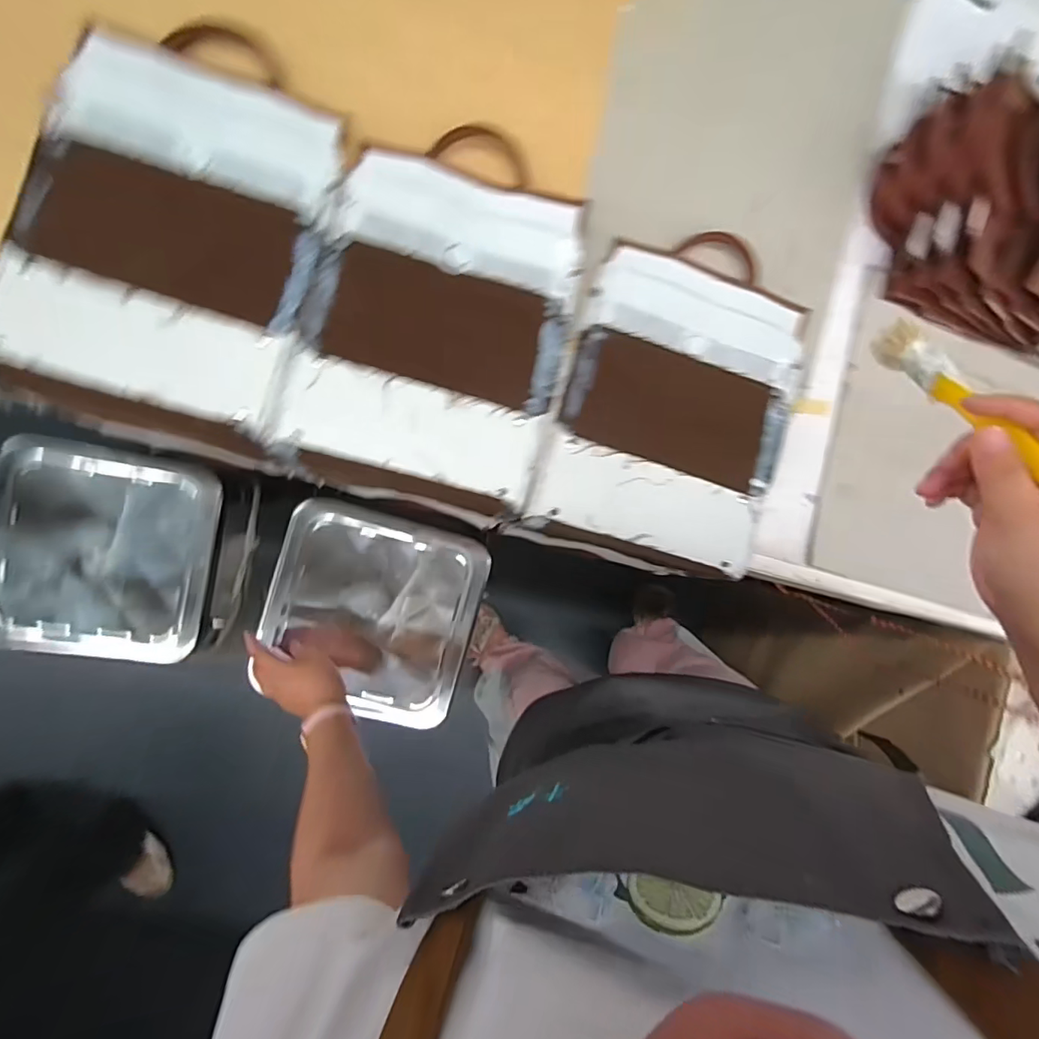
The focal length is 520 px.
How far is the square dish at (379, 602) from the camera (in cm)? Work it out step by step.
Endpoints: (270, 585), (468, 643)
Real size ≈ 29.9 cm
Size in pixels = √((468 - 270)² + (643 - 585)²) = 206 px
Distance = focal length · real size / size in pixels = 520 · 29.9 / 206 = 75.5 cm
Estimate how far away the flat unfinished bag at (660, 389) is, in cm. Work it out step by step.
Endpoints: (710, 272), (628, 557)
Real size ≈ 31.9 cm
Size in pixels = √((710 - 628)² + (557 - 272)²) = 297 px
Distance = focal length · real size / size in pixels = 520 · 31.9 / 297 = 55.9 cm
